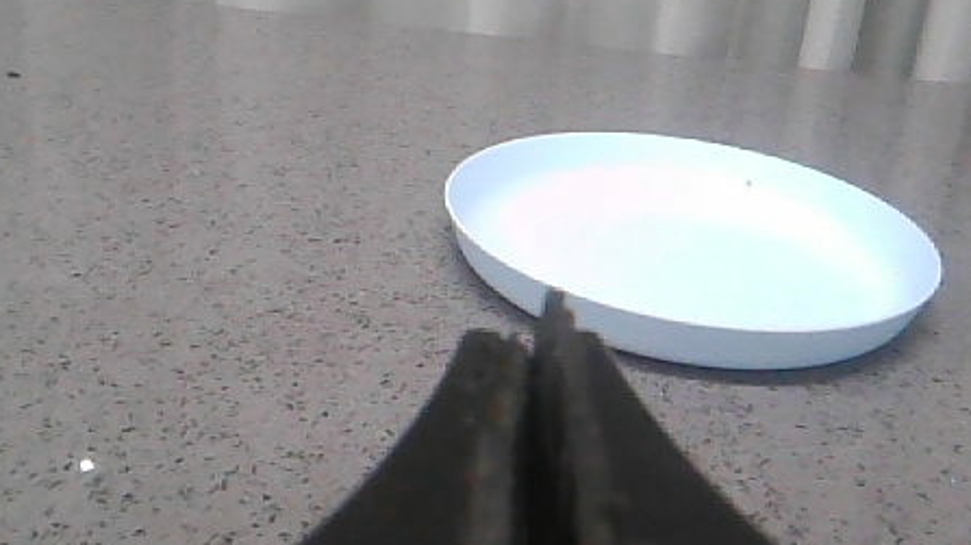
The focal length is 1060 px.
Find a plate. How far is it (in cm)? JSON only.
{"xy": [691, 250], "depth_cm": 42.2}
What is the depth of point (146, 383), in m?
0.293
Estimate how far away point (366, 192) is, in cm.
44.3
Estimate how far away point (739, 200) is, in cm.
47.4
